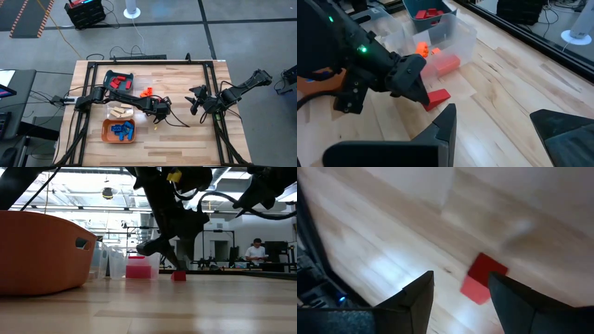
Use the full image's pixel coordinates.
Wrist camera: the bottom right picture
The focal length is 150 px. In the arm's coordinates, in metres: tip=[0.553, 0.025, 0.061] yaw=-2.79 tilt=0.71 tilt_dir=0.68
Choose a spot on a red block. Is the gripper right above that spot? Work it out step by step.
Red block: at (483, 278)
Going straight down, the gripper lands at: (484, 256)
Gap right in the picture: about 0.007 m
Gap up in the picture: about -0.016 m
Picture right, in the arm's axes = (cos(yaw), sin(yaw)) = (cos(-2.79), sin(-2.79)) = (-0.939, -0.344)
Picture up, in the arm's axes = (-sin(yaw), cos(yaw)) = (0.344, -0.939)
Move = gap right * picture right + gap up * picture up = 0.007 * (-0.939, -0.344) + (-0.016) * (0.344, -0.939) = (-0.012, 0.013) m
Target = tip + move = (0.553, 0.025) + (-0.012, 0.013) = (0.541, 0.038) m
Distance to move = sqrt((-0.012)^2 + 0.013^2) = 0.018 m
Lined up (within 0.02 m)? 0.018 < 0.02, so yes
